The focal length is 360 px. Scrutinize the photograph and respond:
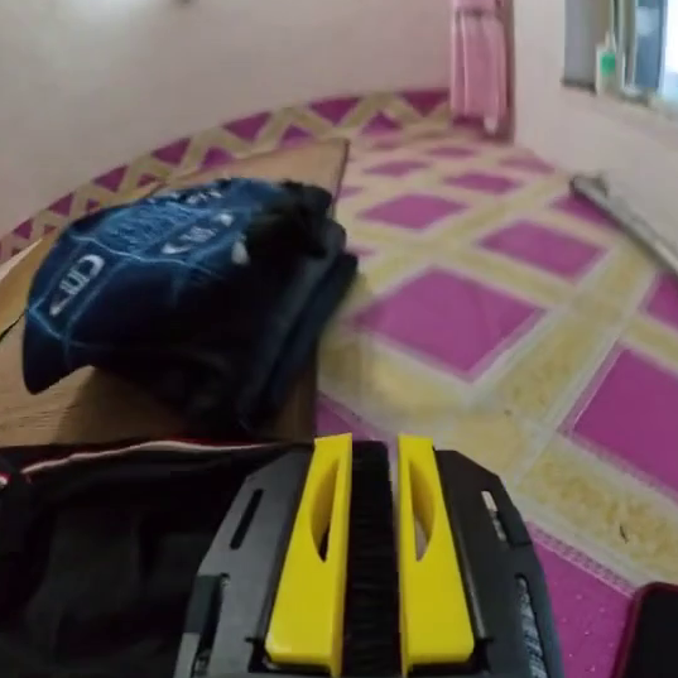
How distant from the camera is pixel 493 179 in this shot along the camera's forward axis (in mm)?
889

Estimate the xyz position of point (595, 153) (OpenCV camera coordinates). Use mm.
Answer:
(654, -556, 773)

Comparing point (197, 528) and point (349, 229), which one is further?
point (349, 229)

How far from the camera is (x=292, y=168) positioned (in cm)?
126.6

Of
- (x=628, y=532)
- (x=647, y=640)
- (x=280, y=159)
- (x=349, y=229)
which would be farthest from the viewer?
(x=280, y=159)

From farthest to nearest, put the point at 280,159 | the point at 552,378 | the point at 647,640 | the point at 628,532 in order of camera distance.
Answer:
the point at 280,159 > the point at 552,378 > the point at 628,532 > the point at 647,640

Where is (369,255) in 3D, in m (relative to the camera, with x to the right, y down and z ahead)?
(0.049, -0.142, 0.610)

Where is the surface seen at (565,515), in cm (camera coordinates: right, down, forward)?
(18.7, 13.5, 22.8)

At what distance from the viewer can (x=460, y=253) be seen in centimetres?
57.6

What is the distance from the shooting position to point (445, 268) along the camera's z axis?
54.3cm

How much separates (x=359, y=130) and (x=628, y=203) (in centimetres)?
133.5

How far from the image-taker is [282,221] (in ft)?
1.112

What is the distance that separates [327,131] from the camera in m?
1.662

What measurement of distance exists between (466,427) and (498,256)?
355 millimetres

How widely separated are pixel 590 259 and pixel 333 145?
125.0 cm

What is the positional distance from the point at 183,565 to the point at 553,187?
109.0 centimetres

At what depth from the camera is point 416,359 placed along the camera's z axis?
39.7cm

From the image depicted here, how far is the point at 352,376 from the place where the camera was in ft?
1.288

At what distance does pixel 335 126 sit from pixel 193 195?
1.431 meters

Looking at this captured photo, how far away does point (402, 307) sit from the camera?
47.8 cm

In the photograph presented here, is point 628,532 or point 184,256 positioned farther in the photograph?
point 184,256

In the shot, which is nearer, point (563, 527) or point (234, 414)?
point (563, 527)

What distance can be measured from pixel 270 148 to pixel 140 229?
1.524m
